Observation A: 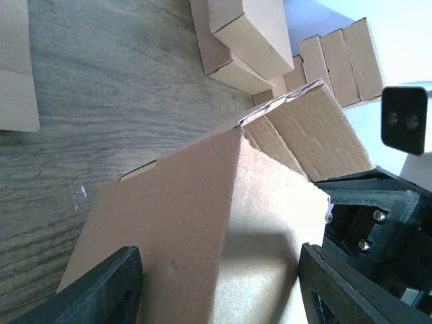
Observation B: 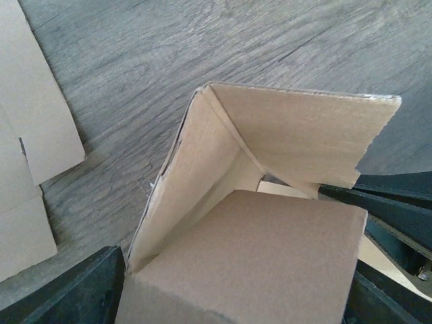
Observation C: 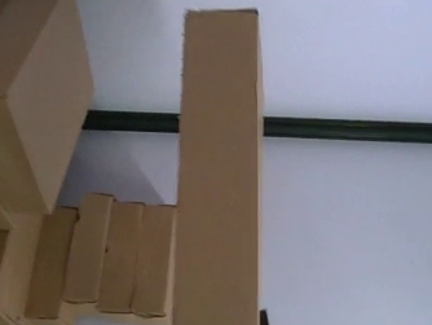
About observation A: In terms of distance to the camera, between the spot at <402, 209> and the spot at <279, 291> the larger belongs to the spot at <402, 209>.
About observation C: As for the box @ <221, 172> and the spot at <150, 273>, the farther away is the spot at <150, 273>.
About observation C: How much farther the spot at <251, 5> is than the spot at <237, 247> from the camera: 38.6 centimeters.
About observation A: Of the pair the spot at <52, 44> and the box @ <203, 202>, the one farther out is the spot at <52, 44>.
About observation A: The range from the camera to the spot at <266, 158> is 9.6 centimeters.
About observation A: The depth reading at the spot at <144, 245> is 10.9 centimeters.
